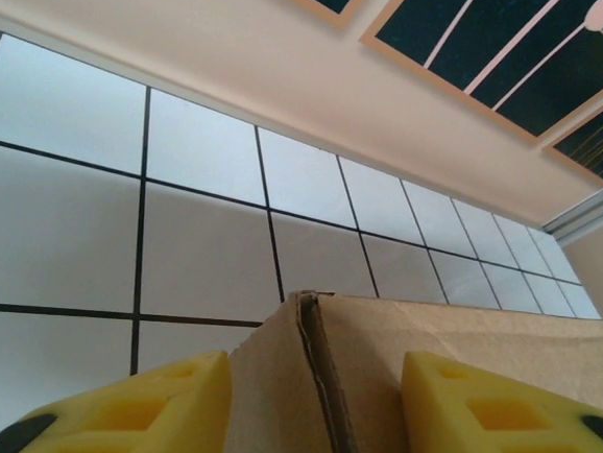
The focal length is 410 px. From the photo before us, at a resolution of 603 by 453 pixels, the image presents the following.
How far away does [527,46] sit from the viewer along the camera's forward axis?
41.9 cm

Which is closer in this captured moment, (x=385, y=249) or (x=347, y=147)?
(x=385, y=249)

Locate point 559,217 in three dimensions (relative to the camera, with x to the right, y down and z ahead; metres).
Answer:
(0.477, -0.016, 0.747)

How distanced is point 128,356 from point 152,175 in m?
0.13

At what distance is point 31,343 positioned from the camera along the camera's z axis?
0.20 meters

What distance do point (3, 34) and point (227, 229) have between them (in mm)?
202

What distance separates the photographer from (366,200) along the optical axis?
428mm

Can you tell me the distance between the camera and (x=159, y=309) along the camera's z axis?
240 millimetres

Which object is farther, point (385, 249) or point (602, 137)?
point (602, 137)

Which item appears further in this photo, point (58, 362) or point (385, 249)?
point (385, 249)

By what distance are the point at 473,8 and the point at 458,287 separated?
10.83 inches

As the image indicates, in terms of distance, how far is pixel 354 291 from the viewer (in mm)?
343

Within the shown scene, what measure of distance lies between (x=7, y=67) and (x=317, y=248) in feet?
0.83

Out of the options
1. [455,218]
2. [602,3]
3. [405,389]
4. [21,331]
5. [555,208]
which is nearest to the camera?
[405,389]

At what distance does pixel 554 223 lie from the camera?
755 mm

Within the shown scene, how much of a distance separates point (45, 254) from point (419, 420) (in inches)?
8.44

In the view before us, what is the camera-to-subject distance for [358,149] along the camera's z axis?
0.50m

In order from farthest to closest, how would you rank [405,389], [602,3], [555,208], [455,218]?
[555,208]
[455,218]
[602,3]
[405,389]

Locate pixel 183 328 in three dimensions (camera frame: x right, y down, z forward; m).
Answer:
(-0.069, 0.059, 0.242)

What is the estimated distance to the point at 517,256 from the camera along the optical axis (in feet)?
1.90

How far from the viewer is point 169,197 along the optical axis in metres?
0.29

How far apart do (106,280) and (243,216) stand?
11.4cm

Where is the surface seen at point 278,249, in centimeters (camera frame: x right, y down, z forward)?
(-1.8, 1.8, 31.9)
